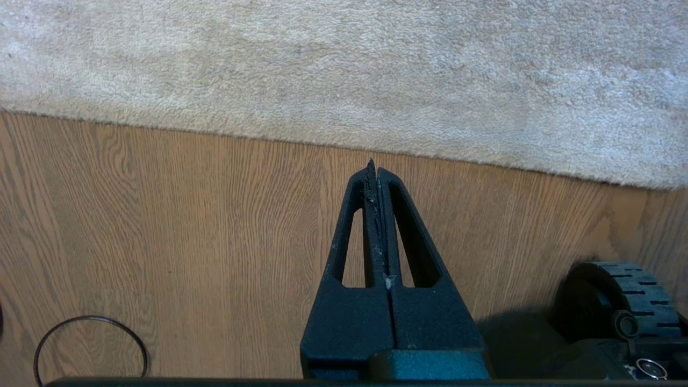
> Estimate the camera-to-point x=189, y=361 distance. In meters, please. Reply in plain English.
Point x=189, y=361 is at a depth of 0.625 m.
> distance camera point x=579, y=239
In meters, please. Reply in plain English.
The distance from the camera to point x=579, y=239 is 0.504 m.
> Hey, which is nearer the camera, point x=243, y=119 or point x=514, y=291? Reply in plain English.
Of point x=514, y=291 and point x=243, y=119, the one nearer the lens is point x=243, y=119.
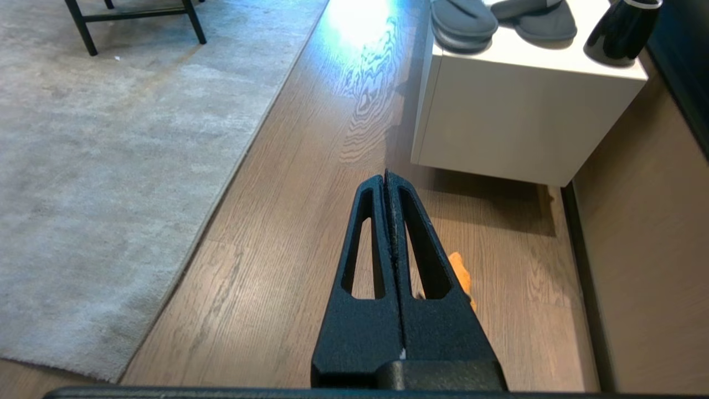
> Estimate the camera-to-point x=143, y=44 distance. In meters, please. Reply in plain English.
Point x=143, y=44 is at a depth of 1.398 m.
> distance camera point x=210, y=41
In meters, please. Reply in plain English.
The distance from the camera to point x=210, y=41 is 1.427 m.
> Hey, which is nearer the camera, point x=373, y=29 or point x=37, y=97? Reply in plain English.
Of point x=37, y=97 and point x=373, y=29, the one nearer the lens is point x=37, y=97.
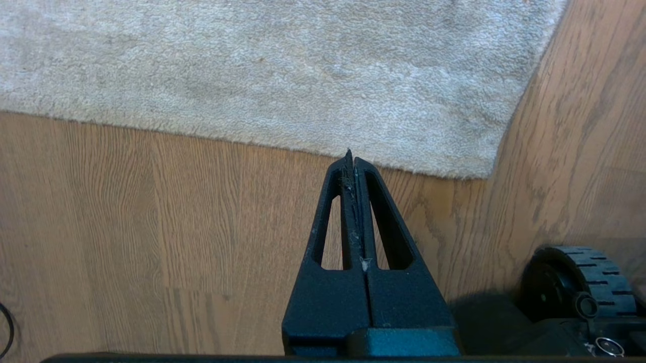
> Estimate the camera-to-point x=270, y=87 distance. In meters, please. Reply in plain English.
Point x=270, y=87 is at a depth of 0.423 m.
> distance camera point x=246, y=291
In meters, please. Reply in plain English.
The distance from the camera to point x=246, y=291 is 0.574 m.
